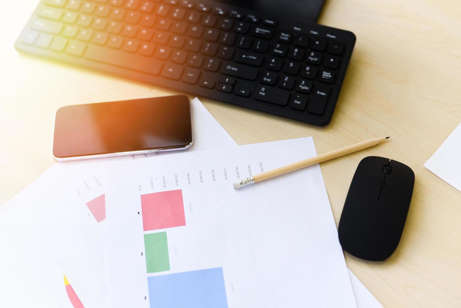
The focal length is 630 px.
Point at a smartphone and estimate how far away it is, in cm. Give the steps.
Pixel: (122, 128)
Opposite edges: (54, 136), (191, 120)
Apparent size = sqrt((191 - 54)^2 + (136 - 120)^2) = 138 px
Physical size: about 14.9 cm
Depth = focal length * physical size / apparent size = 630 * 14.9 / 138 = 68.0 cm
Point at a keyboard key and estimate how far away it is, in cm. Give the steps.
Pixel: (124, 60)
Opposite edges: (86, 51), (161, 68)
Apparent size = sqrt((161 - 86)^2 + (68 - 51)^2) = 77 px
Physical size: about 8.7 cm
Depth = focal length * physical size / apparent size = 630 * 8.7 / 77 = 71.2 cm
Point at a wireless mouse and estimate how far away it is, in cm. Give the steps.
Pixel: (376, 208)
Opposite edges: (362, 257), (389, 159)
Apparent size = sqrt((389 - 362)^2 + (257 - 159)^2) = 102 px
Physical size: about 10.1 cm
Depth = focal length * physical size / apparent size = 630 * 10.1 / 102 = 62.4 cm
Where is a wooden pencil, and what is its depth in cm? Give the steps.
Pixel: (307, 162)
Opposite edges: (234, 185), (387, 137)
Apparent size = sqrt((387 - 234)^2 + (185 - 137)^2) = 160 px
Physical size: about 16.6 cm
Depth = focal length * physical size / apparent size = 630 * 16.6 / 160 = 65.4 cm
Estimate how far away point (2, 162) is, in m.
0.68
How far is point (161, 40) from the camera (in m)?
0.72
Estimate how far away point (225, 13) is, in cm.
72.9
